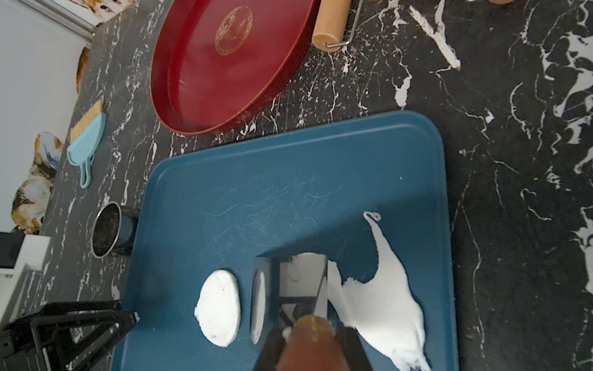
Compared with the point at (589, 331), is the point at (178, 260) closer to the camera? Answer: no
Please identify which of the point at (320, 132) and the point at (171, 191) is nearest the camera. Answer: the point at (320, 132)
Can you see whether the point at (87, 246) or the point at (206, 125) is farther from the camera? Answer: the point at (87, 246)
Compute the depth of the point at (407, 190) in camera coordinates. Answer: around 9.6in
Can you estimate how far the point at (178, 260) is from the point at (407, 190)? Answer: around 11.0in
